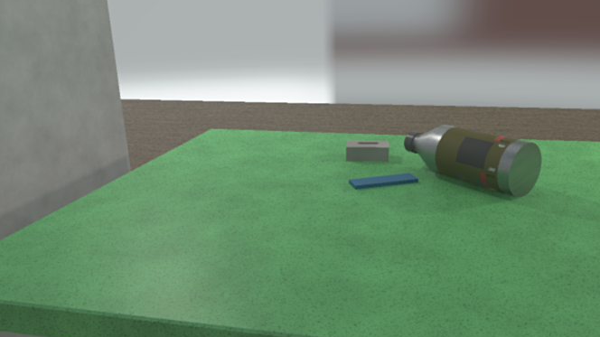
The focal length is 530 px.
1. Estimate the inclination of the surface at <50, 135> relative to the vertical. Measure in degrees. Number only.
0
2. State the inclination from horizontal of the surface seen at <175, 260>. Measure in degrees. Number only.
0
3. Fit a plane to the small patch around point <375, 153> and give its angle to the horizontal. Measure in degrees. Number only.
90
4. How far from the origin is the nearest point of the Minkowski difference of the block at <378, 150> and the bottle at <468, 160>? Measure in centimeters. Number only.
2.8
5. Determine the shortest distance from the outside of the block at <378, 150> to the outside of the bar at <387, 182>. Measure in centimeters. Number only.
7.5
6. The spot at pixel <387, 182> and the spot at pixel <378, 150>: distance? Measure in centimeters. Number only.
11.2
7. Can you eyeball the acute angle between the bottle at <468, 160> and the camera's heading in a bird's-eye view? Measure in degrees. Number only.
34
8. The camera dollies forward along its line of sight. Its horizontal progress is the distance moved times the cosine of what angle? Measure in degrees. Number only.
17
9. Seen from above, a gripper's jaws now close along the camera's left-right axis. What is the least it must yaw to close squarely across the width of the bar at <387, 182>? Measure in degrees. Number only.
77
